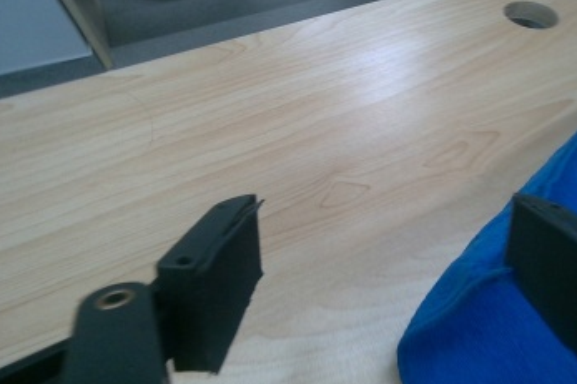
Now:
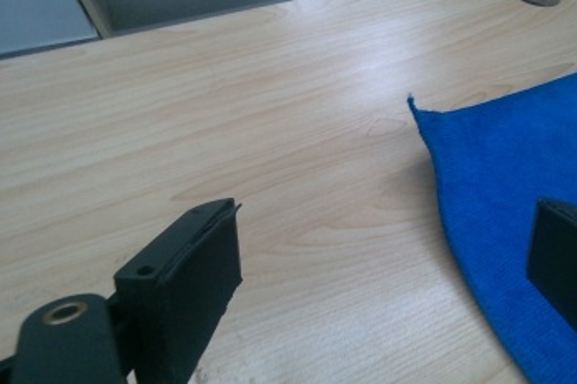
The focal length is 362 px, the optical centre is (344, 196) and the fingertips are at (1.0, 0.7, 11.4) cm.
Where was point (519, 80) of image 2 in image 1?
[508, 125]
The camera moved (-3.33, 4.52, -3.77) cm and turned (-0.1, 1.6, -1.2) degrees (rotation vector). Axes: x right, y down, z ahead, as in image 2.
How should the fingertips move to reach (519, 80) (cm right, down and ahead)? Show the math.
In image 1: (508, 125)
Lens distortion: small
Without the rotation = (508, 125) rotated by (0.1, -1.6, 1.2) degrees = (497, 129)
Parallax in y = 129 − 80 = 49 px
Pixels from centre = 129 − 196 = -67 px
Depth = (focal length × move down − pixels from centre × move ahead) ÷ parallax = (362 × 4.52 − (-67) × (-3.77)) ÷ 49 = (1636.24 − 252.59) ÷ 49 = 1383.65 ÷ 49 = 28.2 cm
Right of the camera = (x − centre x) × depth ÷ focal length = (519 − 344) × 28.2 ÷ 362 = 13.6 cm
Down from the camera = (y − centre y) × depth ÷ focal length = (80 − 196) × 28.2 ÷ 362 = -9.0 cm
Offset = (right, down, depth) − fingertips = (13.6, -9.0, 28.2) − (1.0, 0.7, 11.4) = (12.6, -9.7, 16.8) cm
Between the fingers? no
